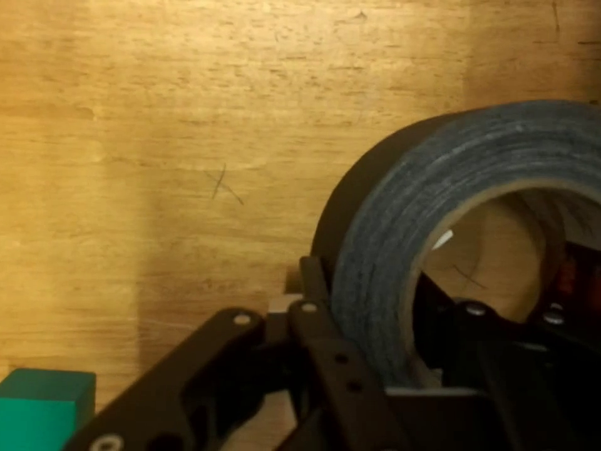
[request] Is it more than 80 mm from the camera to pixel x=352, y=219? True or false?
[reply] True.
[request] Distance from camera to pixel x=187, y=178: does it exceed 300 mm? True or false?
[reply] False.
[request] Need depth of pixel x=190, y=116 from the camera. Give it in mm. Tell me briefly.
[reply] Pixel x=190, y=116 sits about 173 mm away.
[request] In terms of depth, which comes first from the camera: pixel x=163, y=247 or pixel x=446, y=394? Tell me briefly.
[reply] Pixel x=446, y=394, I think.
[request] What's the depth to pixel x=213, y=86, in mm? Tell me briefly.
[reply] Looks like 171 mm.
